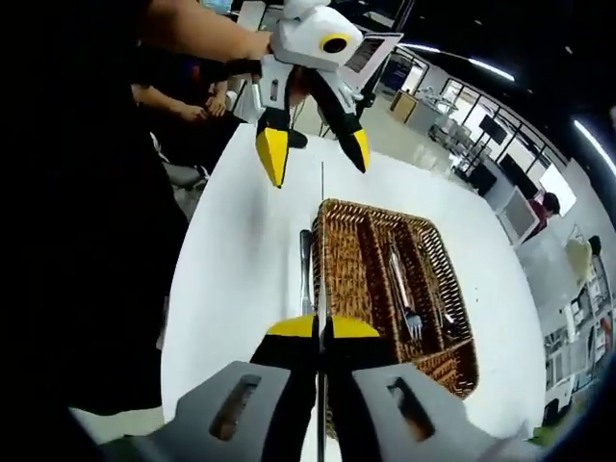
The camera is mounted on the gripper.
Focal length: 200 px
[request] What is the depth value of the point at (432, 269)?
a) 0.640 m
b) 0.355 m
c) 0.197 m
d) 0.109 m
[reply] b) 0.355 m
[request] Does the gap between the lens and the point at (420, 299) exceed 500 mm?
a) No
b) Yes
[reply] a) No
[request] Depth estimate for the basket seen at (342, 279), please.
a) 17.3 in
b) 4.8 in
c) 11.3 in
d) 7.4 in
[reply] c) 11.3 in
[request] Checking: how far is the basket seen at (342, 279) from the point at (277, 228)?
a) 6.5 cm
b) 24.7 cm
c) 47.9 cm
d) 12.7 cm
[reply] d) 12.7 cm
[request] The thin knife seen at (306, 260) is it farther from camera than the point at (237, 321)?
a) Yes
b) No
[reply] a) Yes
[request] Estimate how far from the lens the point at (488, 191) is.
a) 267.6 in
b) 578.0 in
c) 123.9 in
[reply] c) 123.9 in
